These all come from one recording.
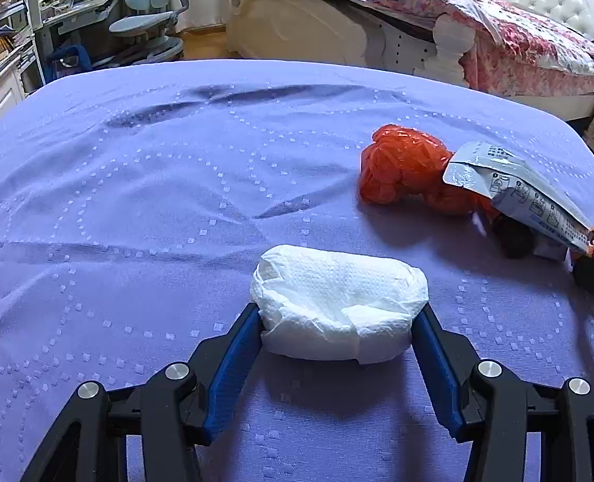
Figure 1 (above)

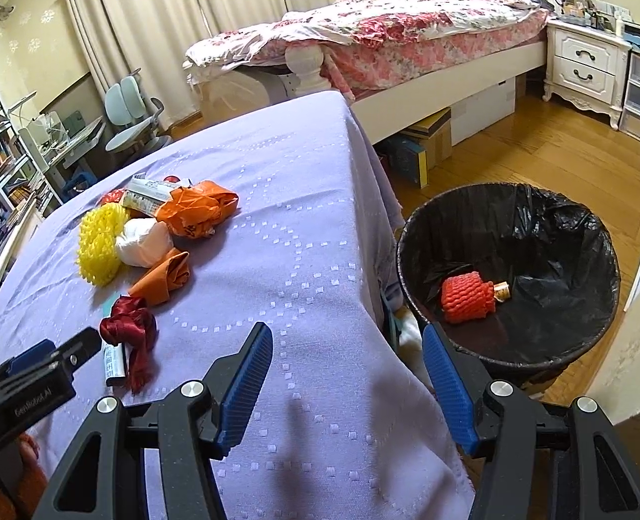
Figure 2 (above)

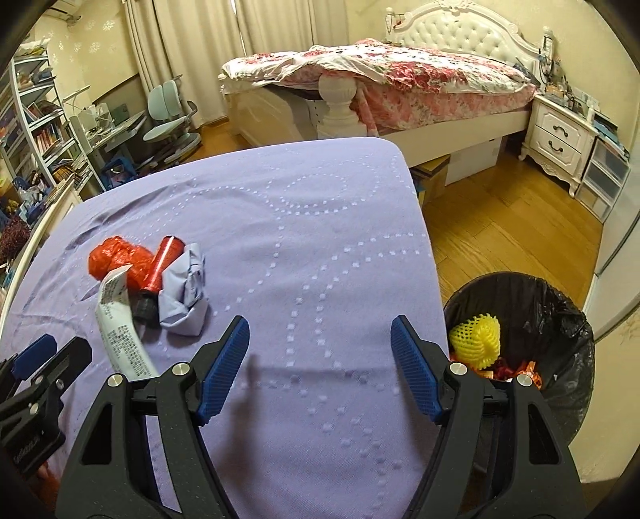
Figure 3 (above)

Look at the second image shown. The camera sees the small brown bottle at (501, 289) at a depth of 35 cm.
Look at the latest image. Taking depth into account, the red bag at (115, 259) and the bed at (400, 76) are 74 cm apart.
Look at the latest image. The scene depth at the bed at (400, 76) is 53 cm.
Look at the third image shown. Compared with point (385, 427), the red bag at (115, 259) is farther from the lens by 5 cm.
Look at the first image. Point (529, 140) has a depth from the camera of 23 cm.
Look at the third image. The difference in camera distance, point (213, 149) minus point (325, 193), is 167 cm.
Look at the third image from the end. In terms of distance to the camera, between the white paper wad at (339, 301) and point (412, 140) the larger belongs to point (412, 140).
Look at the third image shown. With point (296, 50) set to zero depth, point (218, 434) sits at -198 cm.
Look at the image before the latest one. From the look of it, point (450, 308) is 34 cm from the camera.
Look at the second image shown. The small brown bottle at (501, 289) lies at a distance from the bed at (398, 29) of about 78 cm.
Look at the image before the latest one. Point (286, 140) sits 30 cm from the camera.
